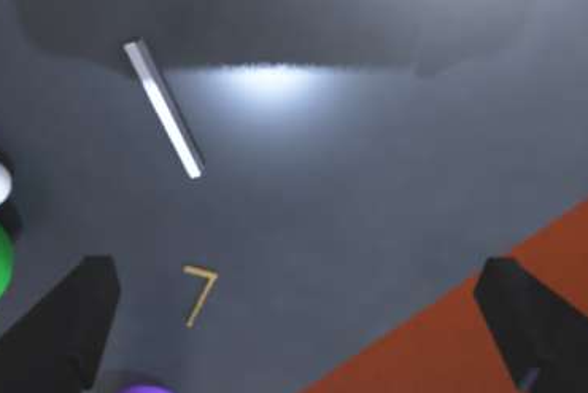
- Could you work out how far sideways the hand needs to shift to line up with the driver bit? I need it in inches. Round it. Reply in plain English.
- Should be 2 inches to the left.
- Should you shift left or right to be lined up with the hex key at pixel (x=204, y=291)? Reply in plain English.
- The answer is left.
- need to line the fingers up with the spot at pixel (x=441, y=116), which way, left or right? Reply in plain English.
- For the spot at pixel (x=441, y=116), it's right.
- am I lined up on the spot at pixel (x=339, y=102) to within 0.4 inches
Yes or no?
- no
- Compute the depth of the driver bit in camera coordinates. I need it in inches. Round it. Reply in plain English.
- The camera is 7 inches from the driver bit.
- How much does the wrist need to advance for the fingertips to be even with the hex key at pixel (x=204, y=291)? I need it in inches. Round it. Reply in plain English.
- Around 3 inches to go.
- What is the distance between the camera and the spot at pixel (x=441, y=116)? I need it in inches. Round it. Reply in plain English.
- Its depth is about 7 inches.
